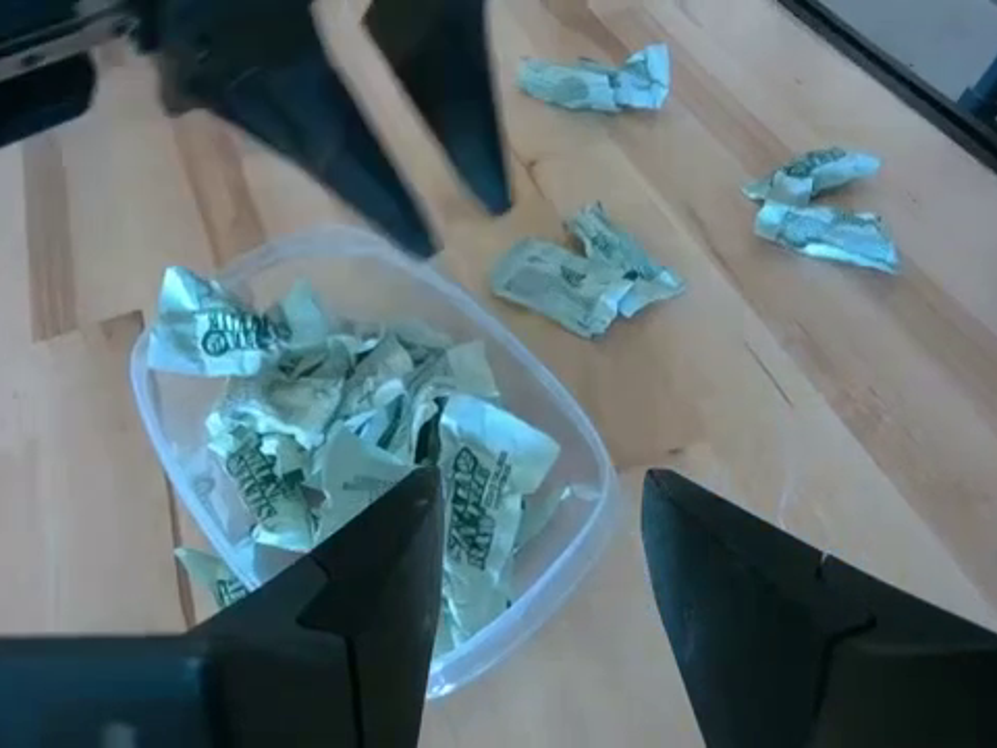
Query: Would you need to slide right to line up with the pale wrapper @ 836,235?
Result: Yes.
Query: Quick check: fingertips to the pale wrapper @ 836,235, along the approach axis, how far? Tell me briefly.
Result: 17.2cm ahead.
